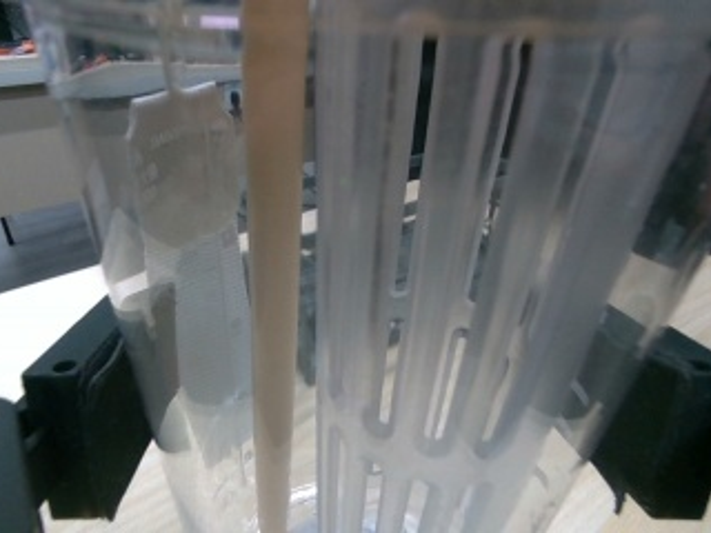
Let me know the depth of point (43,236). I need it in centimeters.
approximately 190.3 cm
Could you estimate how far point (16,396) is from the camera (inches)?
approximately 11.5 in
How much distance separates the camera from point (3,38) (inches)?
approximately 59.5 in
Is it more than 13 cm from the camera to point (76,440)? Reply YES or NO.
NO
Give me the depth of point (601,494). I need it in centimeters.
approximately 25.4 cm
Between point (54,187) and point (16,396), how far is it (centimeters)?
approximately 132.8 cm
